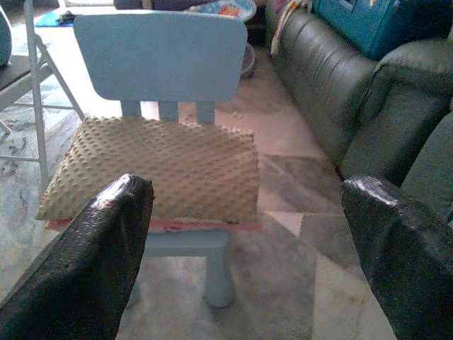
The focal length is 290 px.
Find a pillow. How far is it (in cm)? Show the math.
Pixel: (156, 166)
Opposite edges: (57, 168), (257, 171)
Apparent size = sqrt((257 - 57)^2 + (171 - 168)^2) = 200 px
Real size ≈ 41.7 cm
Distance from the camera = focal length * real size / apparent size = 290 * 41.7 / 200 = 60.5 cm
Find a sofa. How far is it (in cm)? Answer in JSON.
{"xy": [367, 106], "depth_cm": 87.9}
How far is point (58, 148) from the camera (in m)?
1.214
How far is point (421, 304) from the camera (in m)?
0.065
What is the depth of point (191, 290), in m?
0.829
